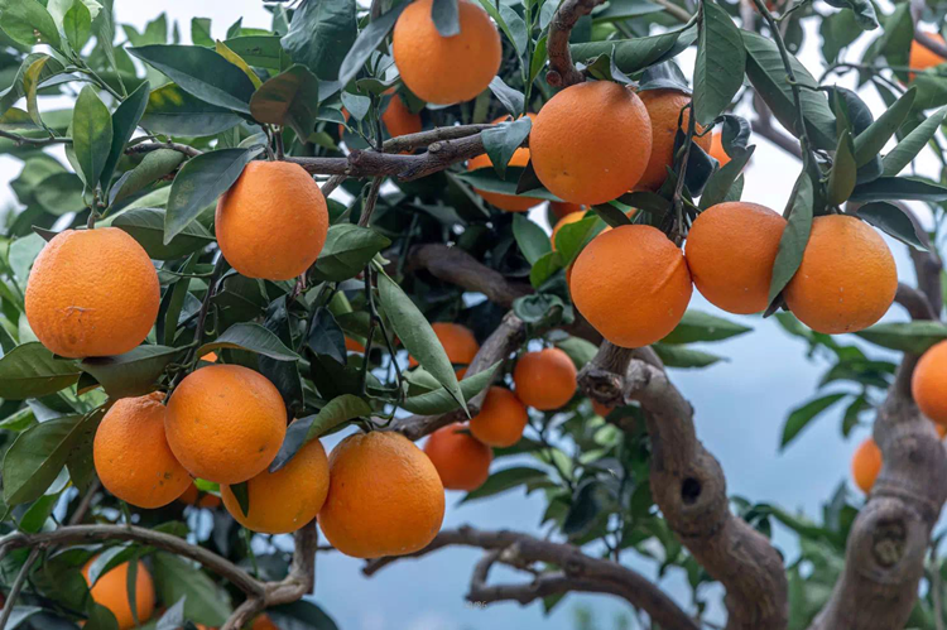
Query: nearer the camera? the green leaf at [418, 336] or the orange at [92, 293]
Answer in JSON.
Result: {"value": "orange"}
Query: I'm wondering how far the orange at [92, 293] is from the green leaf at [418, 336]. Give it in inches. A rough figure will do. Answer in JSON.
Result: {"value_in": 8}
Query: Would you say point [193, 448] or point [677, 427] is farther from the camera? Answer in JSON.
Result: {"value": "point [677, 427]"}
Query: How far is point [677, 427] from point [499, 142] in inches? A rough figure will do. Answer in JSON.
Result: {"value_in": 19}
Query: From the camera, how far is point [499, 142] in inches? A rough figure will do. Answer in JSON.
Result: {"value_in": 31}
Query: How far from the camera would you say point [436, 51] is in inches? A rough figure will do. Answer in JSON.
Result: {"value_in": 28}
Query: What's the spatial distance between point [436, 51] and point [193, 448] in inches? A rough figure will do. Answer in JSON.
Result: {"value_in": 11}
